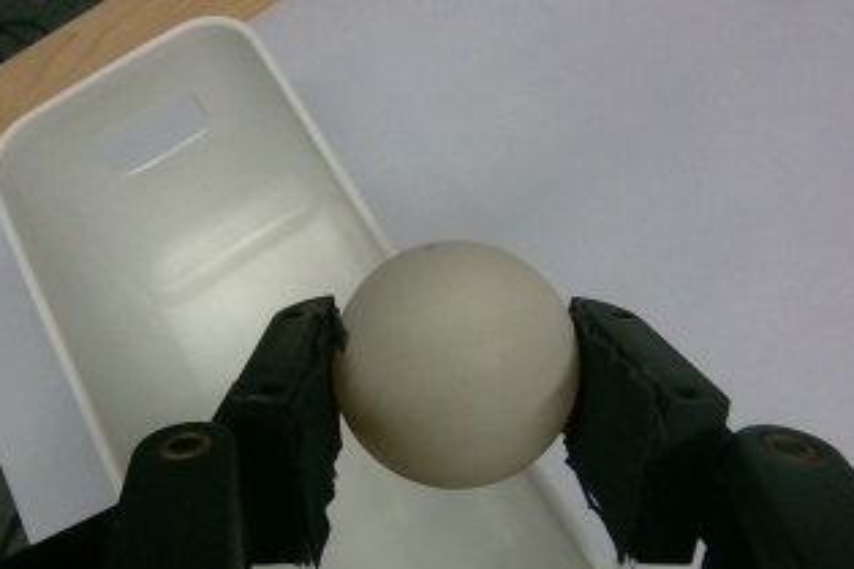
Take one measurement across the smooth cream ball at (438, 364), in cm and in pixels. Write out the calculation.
Physical span ≈ 3.8 cm
Edges: (335, 364), (577, 364)
Apparent span = 577 - 335 = 242 px
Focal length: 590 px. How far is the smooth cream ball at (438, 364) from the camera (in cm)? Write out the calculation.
Distance = focal length × physical span / apparent span = 590 × 3.8 / 242 = 9.3 cm
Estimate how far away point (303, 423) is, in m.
0.08
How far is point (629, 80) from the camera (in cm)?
27.0
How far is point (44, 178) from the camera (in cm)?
20.5
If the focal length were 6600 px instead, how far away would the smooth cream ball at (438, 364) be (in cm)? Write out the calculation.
Distance = focal length × physical span / apparent span = 6600 × 3.8 / 242 = 103.6 cm
